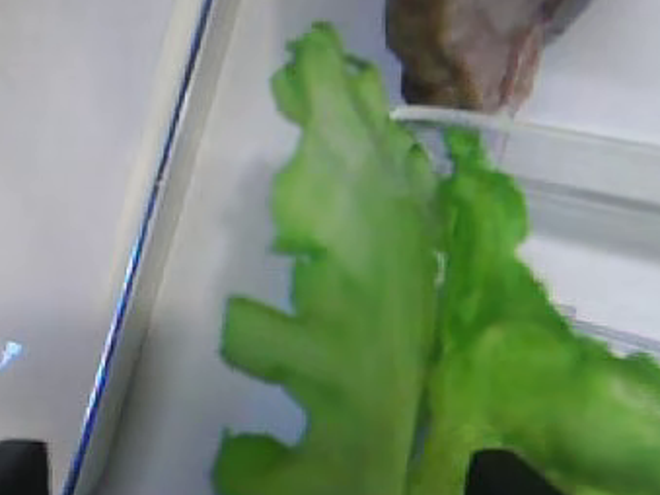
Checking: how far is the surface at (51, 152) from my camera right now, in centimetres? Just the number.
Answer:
24.1
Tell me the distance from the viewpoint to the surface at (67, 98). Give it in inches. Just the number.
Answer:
9.5
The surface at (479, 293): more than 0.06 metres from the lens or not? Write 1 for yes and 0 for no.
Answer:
1
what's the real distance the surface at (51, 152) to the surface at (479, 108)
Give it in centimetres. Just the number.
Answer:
12.6
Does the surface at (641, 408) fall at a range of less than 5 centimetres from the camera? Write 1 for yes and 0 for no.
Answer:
0
